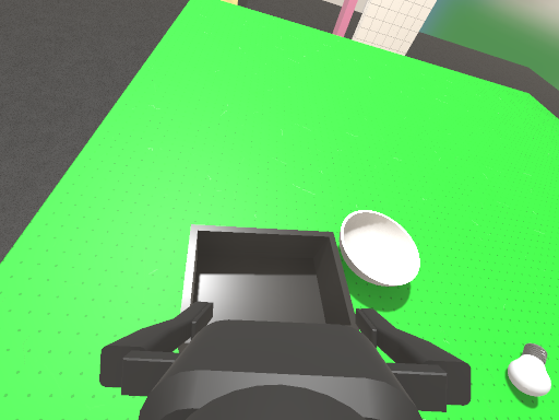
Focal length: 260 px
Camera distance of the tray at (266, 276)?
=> approximately 249 mm
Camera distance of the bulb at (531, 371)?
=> approximately 232 mm
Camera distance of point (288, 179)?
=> approximately 341 mm
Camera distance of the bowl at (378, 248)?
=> approximately 302 mm
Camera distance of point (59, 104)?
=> approximately 1225 mm
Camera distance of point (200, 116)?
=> approximately 375 mm
